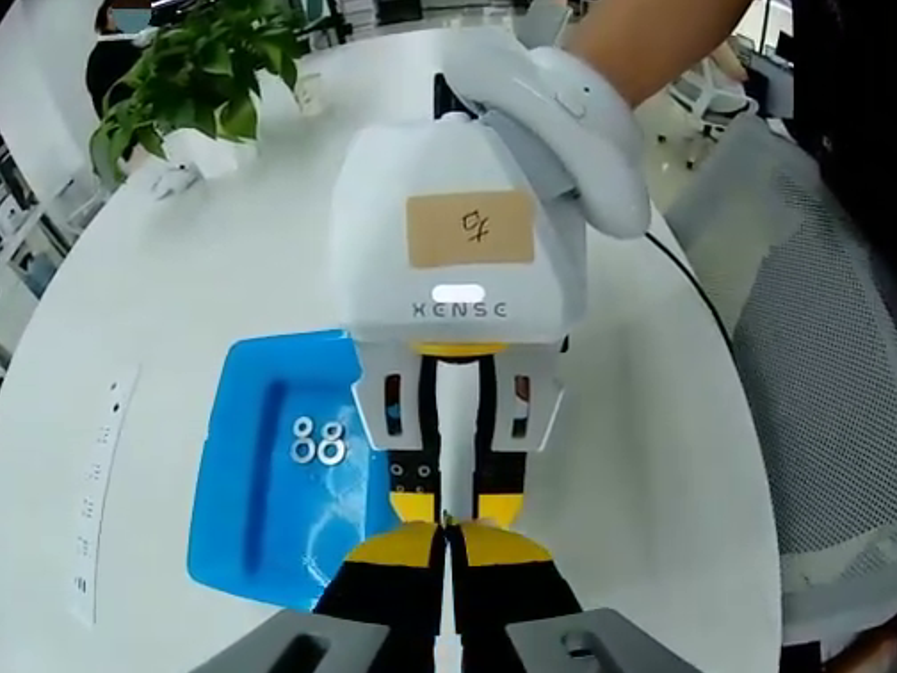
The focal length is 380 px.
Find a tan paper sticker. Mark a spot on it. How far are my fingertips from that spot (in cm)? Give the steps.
Where the fingertips would meet: pixel (456, 530), depth ≈ 11.6 cm
Tan paper sticker: pixel (460, 228), depth ≈ 7.4 cm
Ahead = object depth - fingertip depth = 7.4 - 11.6 = -4.2 cm
Right of the fingertips ≈ -0.1 cm
Down from the fingertips ≈ -8.4 cm
Distance = √(ahead² + right² + down²) = √((-4.2)² + (-0.1)² + (-8.4)²) = 9.4 cm
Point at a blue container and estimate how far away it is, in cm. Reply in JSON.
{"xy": [278, 522], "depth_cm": 21.7}
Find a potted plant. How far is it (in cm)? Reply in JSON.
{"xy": [194, 81], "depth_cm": 33.0}
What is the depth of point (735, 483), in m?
0.195
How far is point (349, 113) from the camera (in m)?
0.577
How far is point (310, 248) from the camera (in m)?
0.364
